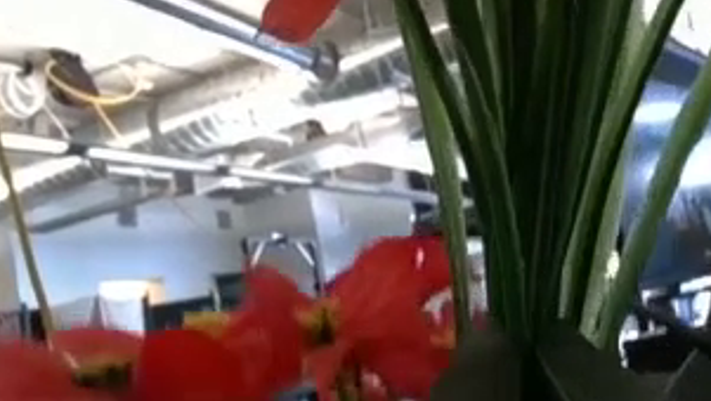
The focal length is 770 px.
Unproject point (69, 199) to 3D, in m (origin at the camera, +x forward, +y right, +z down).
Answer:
(5.622, -1.966, -0.001)

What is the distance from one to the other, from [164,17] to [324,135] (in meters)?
1.898

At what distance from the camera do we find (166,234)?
5536 millimetres

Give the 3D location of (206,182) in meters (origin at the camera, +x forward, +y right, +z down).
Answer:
(5.473, -1.007, -0.117)

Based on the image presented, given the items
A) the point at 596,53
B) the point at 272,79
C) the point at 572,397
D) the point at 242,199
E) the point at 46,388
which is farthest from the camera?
the point at 242,199

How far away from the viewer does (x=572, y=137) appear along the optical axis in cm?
10.4

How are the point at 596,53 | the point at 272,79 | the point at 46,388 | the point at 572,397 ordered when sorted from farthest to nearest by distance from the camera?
1. the point at 272,79
2. the point at 46,388
3. the point at 596,53
4. the point at 572,397

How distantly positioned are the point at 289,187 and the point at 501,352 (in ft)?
18.033

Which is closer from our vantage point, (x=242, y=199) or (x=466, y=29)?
(x=466, y=29)

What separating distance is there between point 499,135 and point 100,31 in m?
4.350

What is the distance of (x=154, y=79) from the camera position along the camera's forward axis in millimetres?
4892

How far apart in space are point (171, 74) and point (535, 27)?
4958 millimetres

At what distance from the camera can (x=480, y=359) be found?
0.087 m

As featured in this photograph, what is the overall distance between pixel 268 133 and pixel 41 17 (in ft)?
5.421

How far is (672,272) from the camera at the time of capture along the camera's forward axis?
1.045 metres

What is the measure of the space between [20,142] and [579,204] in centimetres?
483.4

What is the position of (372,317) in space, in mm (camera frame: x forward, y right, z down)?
(137, 3, 21)

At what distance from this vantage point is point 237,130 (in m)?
5.083

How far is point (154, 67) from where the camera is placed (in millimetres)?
4742

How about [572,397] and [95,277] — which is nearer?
[572,397]

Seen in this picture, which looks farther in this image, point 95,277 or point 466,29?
point 95,277

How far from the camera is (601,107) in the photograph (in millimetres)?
105

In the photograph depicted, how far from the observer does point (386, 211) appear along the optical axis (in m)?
5.451
